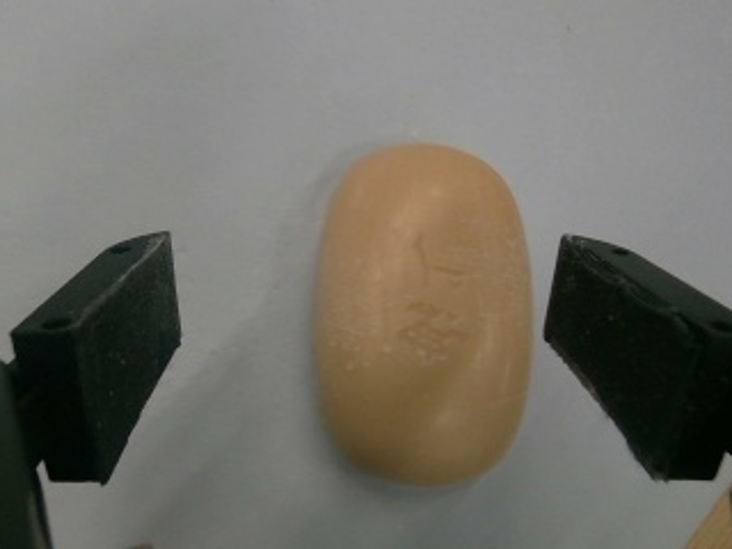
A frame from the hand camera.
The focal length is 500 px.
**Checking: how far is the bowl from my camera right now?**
This image doesn't seem to have a bowl in it.

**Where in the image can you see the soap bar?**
(x=424, y=309)

